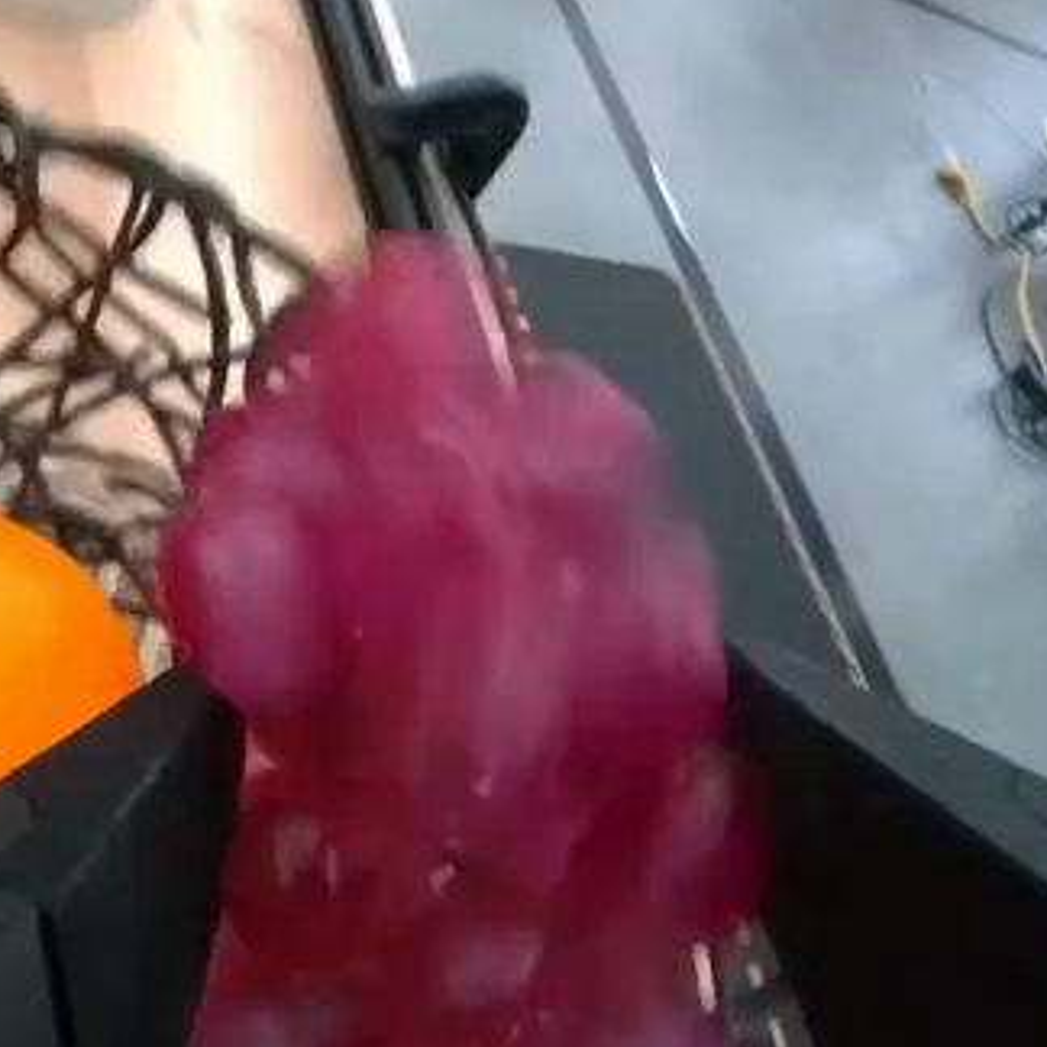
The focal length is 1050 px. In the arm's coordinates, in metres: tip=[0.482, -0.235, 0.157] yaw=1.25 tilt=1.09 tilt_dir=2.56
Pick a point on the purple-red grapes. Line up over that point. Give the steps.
Purple-red grapes: pixel (441, 631)
Going straight down, the gripper lands at: (471, 685)
Error right in the picture ≈ -0.013 m
Error up in the picture ≈ -0.008 m, after correcting for the viewing angle (in raw pixels, the point is above the landing spot)
Picture right, in the arm's axes = (cos(yaw), sin(yaw)) = (cos(1.25), sin(1.25)) = (0.315, 0.949)
Picture up, in the arm's axes = (-sin(yaw), cos(yaw)) = (-0.949, 0.315)
Move = error right · picture right + error up · picture up = -0.013 · (0.315, 0.949) + (-0.008) · (-0.949, 0.315) = (0.003, -0.015) m
Target = tip + move = (0.482, -0.235) + (0.003, -0.015) = (0.485, -0.250) m
Length of the move = √(0.003² + (-0.015)²) = 0.015 m
Lined up before moving (within 0.02 m)? 0.015 < 0.02, so yes
